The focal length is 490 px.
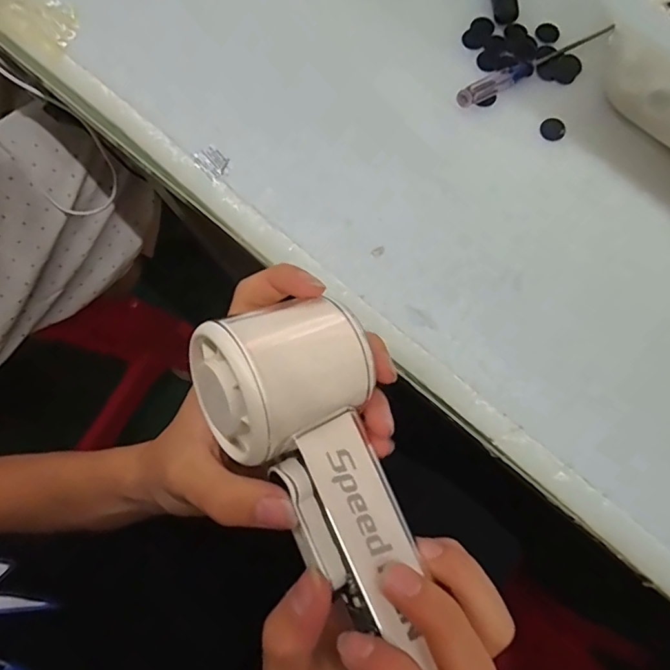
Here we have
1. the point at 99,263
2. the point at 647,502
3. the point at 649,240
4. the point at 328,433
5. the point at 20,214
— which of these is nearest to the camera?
the point at 328,433

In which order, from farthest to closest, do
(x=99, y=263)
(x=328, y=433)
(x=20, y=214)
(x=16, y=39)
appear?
(x=99, y=263) > (x=20, y=214) > (x=16, y=39) > (x=328, y=433)

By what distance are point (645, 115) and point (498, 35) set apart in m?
0.106

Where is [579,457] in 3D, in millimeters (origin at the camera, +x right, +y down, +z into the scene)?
(130, 66, 260)

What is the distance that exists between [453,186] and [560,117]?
0.081 m

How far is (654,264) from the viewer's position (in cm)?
28.2

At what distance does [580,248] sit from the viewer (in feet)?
0.940

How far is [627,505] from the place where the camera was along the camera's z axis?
0.255 meters

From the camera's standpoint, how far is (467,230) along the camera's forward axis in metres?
0.293

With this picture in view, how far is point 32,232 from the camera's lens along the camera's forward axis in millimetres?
477

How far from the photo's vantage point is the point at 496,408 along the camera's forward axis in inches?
10.57

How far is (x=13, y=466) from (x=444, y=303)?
0.944ft

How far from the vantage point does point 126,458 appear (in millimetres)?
256

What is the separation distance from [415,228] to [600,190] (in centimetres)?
11.5

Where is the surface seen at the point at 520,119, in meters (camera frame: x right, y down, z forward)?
(0.116, -0.135, 0.305)

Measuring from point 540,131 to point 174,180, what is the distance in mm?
233

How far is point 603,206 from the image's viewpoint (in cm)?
29.4

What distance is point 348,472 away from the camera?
188 millimetres

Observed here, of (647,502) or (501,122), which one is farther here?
(501,122)

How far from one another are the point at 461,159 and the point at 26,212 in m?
0.409

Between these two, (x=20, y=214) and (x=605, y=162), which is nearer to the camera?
(x=605, y=162)

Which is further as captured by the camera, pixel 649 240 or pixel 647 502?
pixel 649 240

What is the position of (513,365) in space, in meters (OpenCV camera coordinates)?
(0.100, 0.017, 0.273)
